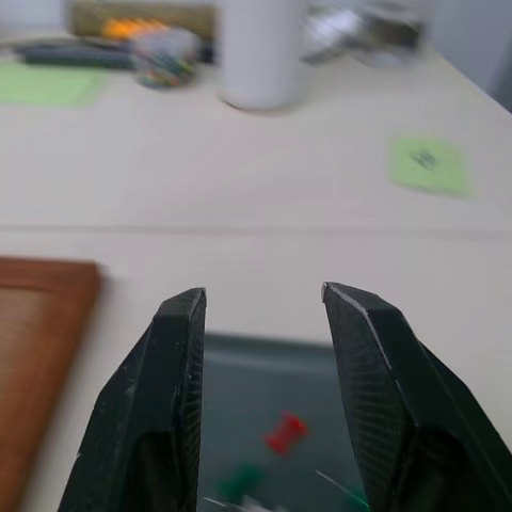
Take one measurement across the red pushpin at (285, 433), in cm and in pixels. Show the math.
Real size ≈ 1.5 cm
Endpoints: (270, 449), (300, 419)
Apparent size = √((300 − 270)² + (449 − 419)²) = 42 px
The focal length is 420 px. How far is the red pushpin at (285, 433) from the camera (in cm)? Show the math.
Distance from the camera = focal length × real size ÷ apparent size = 420 × 1.5 ÷ 42 = 15.0 cm
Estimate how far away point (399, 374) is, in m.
0.064
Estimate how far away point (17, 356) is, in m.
0.159
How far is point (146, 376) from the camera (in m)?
0.066
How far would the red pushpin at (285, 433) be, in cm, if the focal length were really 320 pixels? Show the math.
Distance from the camera = focal length × real size ÷ apparent size = 320 × 1.5 ÷ 42 = 11.4 cm
